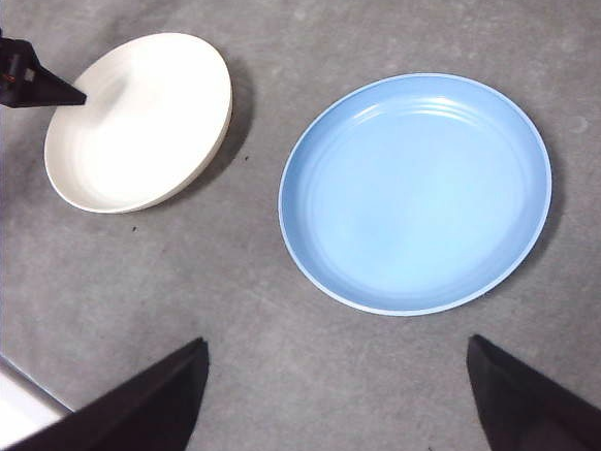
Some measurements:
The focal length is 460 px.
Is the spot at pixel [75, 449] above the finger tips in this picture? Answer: no
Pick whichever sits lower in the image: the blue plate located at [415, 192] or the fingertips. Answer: the fingertips
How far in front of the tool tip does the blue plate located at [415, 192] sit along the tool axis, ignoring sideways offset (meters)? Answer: 0.248 m
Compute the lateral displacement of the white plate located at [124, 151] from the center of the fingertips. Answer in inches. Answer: left: 8.2 in
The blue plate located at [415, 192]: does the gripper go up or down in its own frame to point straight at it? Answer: down
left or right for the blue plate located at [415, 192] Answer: right
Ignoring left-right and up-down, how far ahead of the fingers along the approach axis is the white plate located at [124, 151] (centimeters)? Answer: 35.2 cm
